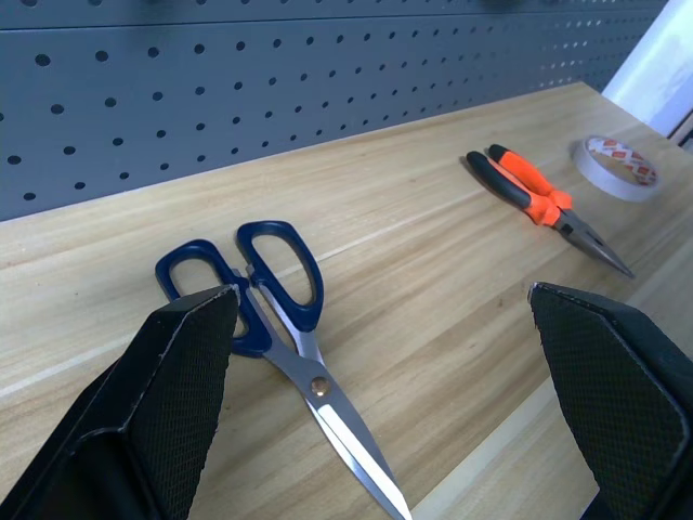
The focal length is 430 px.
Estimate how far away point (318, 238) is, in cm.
28.8
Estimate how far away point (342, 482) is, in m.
0.198
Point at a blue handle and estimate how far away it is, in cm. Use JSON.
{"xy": [304, 316], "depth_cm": 23.4}
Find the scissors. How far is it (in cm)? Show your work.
Pixel: (506, 173)
Edge pixels: (477, 151), (618, 257)
Size in pixels = √((618 - 477)² + (257 - 151)²) = 176 px
Actual size ≈ 14.2 cm
Depth = focal length · actual size / size in pixels = 430 · 14.2 / 176 = 34.7 cm
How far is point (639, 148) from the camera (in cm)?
50.5
